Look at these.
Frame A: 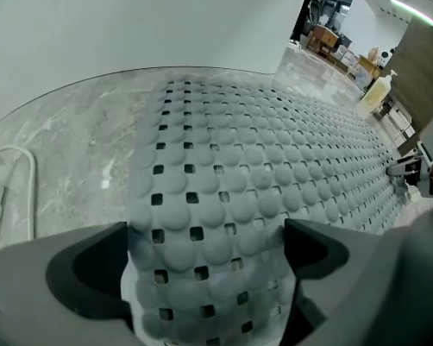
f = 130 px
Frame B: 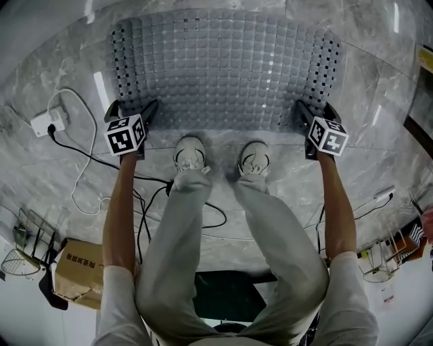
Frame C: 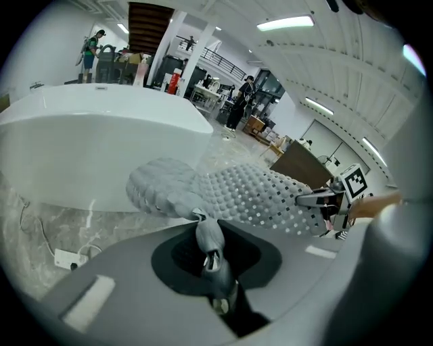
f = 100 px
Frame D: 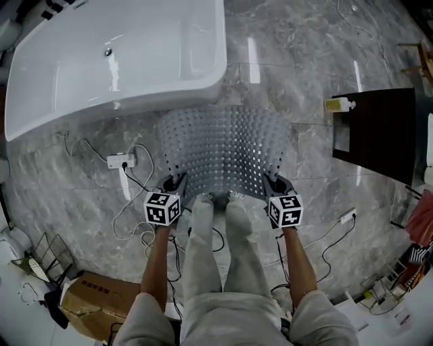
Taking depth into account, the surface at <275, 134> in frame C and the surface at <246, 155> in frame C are 406 centimetres apart.
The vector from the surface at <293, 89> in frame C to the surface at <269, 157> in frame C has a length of 360 centimetres.
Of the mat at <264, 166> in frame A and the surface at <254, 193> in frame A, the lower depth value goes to the surface at <254, 193> in frame A.
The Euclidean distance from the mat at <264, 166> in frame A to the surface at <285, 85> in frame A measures 28 centimetres.
